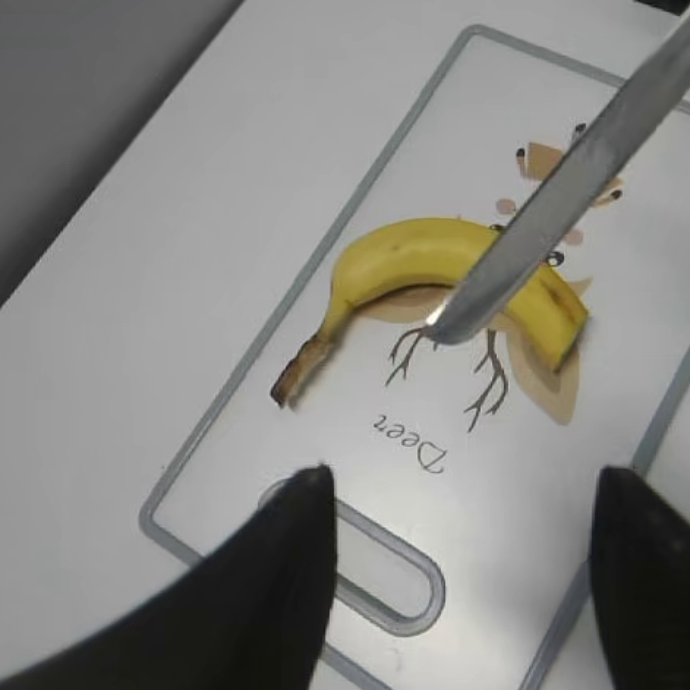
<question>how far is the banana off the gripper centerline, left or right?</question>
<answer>1.2 cm left</answer>
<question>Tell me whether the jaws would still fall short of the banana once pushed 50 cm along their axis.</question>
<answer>no</answer>
